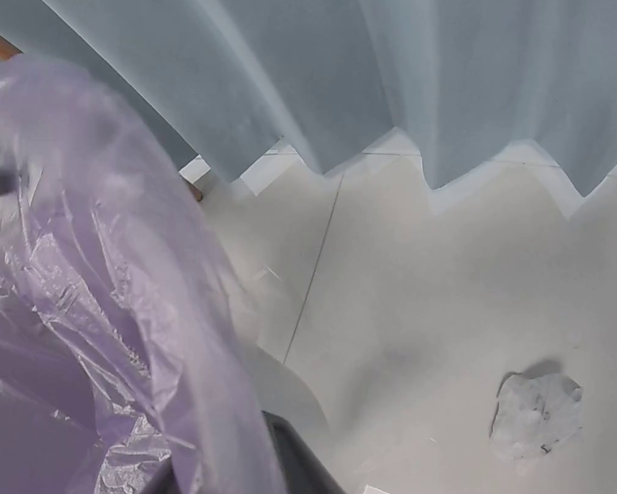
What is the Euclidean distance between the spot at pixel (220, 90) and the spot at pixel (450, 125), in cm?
33.1cm

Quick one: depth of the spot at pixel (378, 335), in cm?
41.6cm

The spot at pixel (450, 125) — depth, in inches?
13.5in

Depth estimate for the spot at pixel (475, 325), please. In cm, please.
37.7cm

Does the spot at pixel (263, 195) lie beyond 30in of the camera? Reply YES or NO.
NO

